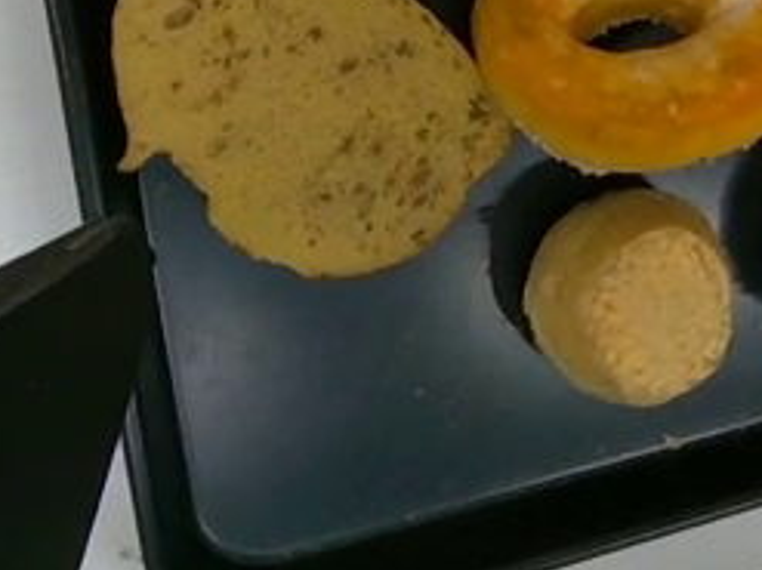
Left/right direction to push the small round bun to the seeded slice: left.
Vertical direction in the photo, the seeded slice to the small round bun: down.
